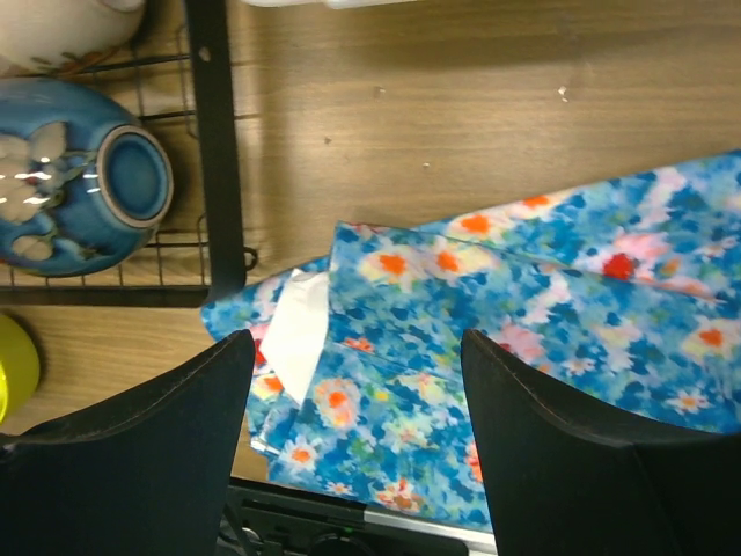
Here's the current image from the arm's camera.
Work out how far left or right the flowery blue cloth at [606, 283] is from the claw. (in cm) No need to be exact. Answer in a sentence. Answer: Centering the tool tip on the flowery blue cloth at [606, 283] calls for a sideways translation of 15 centimeters to the right.
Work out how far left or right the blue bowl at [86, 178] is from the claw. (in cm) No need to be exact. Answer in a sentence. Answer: Centering the tool tip on the blue bowl at [86, 178] calls for a sideways translation of 15 centimeters to the left.
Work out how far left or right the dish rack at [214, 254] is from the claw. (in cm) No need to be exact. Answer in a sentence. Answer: Centering the tool tip on the dish rack at [214, 254] calls for a sideways translation of 9 centimeters to the left.
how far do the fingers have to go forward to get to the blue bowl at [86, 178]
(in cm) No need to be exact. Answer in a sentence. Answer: In the gripper's forward direction, the gap from the tips to the blue bowl at [86, 178] measures 12 centimeters.
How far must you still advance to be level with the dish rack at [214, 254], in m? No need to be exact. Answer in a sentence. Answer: The axial distance from the jaws to the dish rack at [214, 254] is 0.11 meters.
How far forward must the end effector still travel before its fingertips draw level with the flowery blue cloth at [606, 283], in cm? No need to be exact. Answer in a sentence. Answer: The flowery blue cloth at [606, 283] lies ahead of the gripper tips, along the gripper axis, by 10 centimeters.
